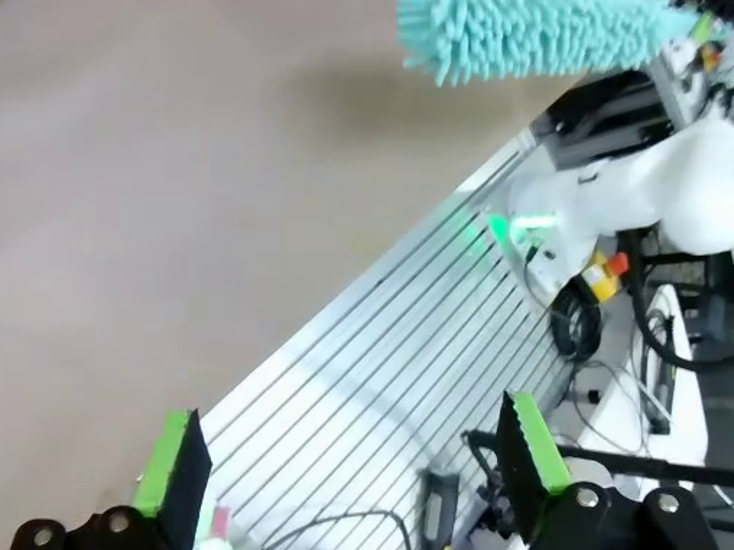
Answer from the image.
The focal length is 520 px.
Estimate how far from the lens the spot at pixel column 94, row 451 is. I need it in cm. about 37.2 centimetres
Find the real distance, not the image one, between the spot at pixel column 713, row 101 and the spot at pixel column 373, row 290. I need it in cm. about 196.0 centimetres
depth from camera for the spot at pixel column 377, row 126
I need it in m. about 0.558 metres
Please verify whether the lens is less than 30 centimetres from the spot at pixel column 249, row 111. nope
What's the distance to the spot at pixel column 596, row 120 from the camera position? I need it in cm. about 192.7 centimetres
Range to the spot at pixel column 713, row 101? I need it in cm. about 179.2 centimetres
